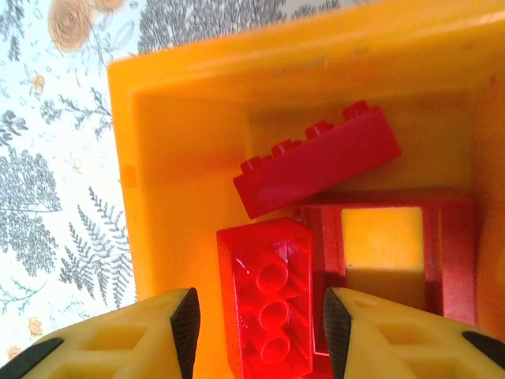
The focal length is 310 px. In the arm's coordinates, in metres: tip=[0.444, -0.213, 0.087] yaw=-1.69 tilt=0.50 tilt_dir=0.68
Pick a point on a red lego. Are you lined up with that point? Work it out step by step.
Red lego: at (265, 257)
Spot straight below the gripper: (281, 276)
Error right in the image ≈ -0.005 m
Error up in the image ≈ 0.007 m
Image right, in the arm's axes = (cos(yaw), sin(yaw)) = (cos(-1.69), sin(-1.69)) = (-0.119, -0.993)
Image up, in the arm's axes = (-sin(yaw), cos(yaw)) = (0.993, -0.119)
Move = error right × image right + error up × image up = -0.005 × (-0.119, -0.993) + 0.007 × (0.993, -0.119) = (0.008, 0.004) m
Target = tip + move = (0.444, -0.213) + (0.008, 0.004) = (0.452, -0.209) m
Distance to move = √(0.008² + 0.004²) = 0.009 m
Lined up (within 0.02 m)? 0.009 < 0.02, so yes
